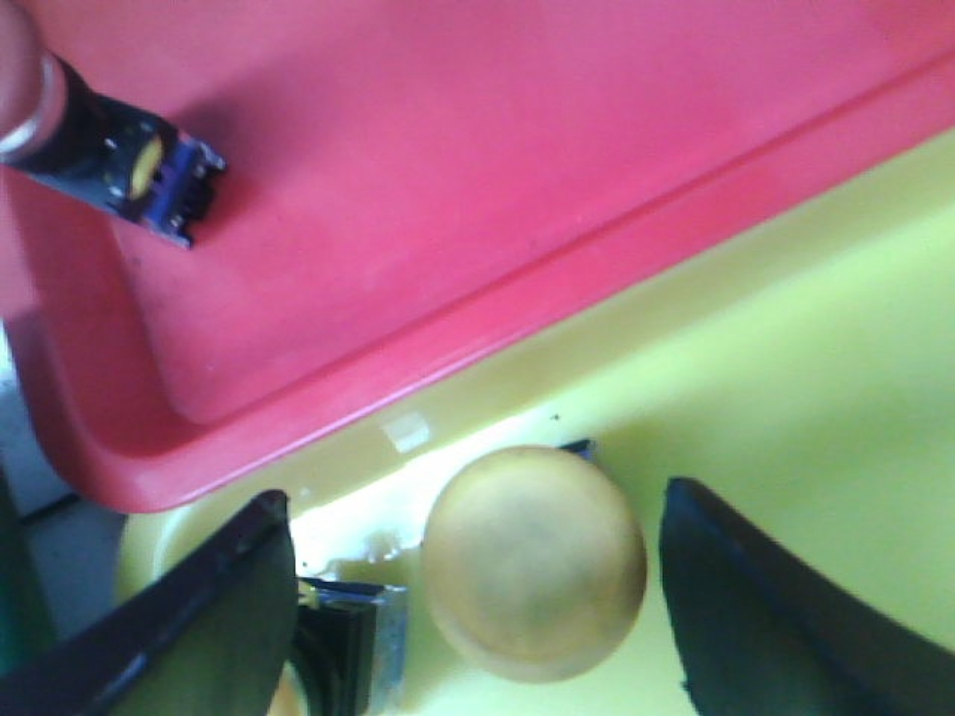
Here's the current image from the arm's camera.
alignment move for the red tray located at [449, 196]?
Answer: left by 1.1cm / up by 3.5cm
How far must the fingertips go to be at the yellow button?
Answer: 0.9cm
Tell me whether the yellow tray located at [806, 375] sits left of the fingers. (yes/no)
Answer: no
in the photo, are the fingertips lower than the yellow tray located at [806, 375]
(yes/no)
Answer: yes
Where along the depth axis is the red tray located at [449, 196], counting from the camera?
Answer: 21.4cm
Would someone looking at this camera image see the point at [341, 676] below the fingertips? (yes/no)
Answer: yes
